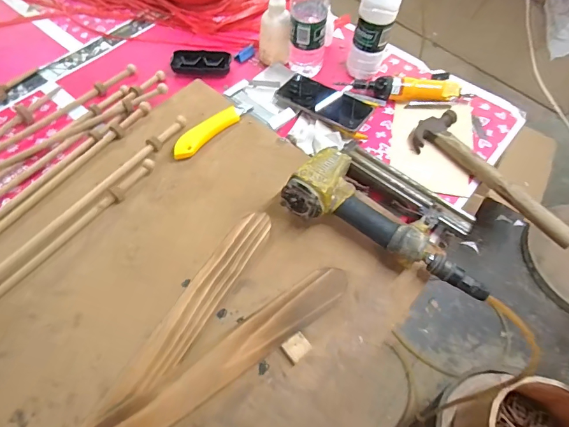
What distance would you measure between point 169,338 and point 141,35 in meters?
0.604

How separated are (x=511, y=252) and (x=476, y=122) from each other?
721mm

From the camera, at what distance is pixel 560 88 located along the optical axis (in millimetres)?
1455

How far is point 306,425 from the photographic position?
419mm

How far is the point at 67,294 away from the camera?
474mm

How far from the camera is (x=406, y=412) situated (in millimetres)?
988

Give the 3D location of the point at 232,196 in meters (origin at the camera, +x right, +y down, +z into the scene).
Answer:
(-0.076, -0.025, 0.553)

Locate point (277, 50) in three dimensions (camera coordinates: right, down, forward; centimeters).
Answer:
(-1.3, -29.9, 69.0)

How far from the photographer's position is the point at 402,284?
507mm

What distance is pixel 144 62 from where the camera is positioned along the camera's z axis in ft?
2.308

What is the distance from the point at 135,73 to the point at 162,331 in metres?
0.475

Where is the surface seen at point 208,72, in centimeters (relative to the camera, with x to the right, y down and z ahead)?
(-14.1, -25.9, 68.7)

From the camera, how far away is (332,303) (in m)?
0.478

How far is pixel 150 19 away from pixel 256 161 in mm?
445

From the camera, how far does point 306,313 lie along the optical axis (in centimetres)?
46.8

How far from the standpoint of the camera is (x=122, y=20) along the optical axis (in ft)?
2.508

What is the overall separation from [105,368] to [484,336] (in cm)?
99.1

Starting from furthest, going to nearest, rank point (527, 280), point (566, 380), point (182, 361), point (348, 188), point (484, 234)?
point (484, 234), point (527, 280), point (566, 380), point (348, 188), point (182, 361)

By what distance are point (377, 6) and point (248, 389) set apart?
570 mm

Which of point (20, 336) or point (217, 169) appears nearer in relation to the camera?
point (20, 336)

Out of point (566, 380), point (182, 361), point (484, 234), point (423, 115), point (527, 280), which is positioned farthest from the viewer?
point (484, 234)

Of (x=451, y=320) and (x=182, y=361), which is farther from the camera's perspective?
(x=451, y=320)
